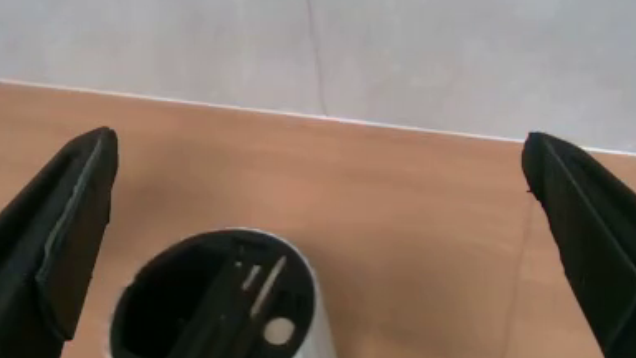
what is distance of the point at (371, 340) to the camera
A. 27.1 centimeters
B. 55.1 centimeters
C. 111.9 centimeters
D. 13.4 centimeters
B. 55.1 centimeters
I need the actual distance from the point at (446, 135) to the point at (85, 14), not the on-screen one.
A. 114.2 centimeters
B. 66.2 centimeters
B. 66.2 centimeters
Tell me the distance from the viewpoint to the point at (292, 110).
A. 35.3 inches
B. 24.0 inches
A. 35.3 inches
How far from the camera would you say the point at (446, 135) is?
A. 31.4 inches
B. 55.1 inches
A. 31.4 inches
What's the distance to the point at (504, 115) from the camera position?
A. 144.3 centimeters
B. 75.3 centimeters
B. 75.3 centimeters
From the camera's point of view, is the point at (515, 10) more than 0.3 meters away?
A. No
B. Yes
B. Yes
